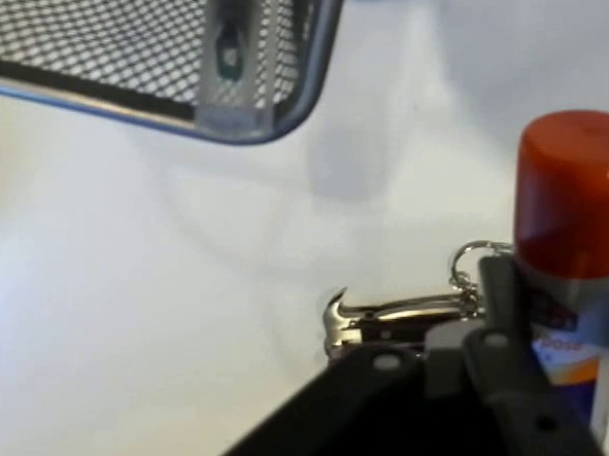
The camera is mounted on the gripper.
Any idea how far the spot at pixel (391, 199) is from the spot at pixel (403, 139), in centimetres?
2.8 centimetres
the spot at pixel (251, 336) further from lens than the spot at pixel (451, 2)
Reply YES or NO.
YES
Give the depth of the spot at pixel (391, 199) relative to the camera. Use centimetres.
30.2 centimetres
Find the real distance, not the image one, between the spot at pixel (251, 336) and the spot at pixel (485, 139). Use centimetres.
14.5 centimetres
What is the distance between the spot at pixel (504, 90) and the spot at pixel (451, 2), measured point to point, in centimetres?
3.8 centimetres
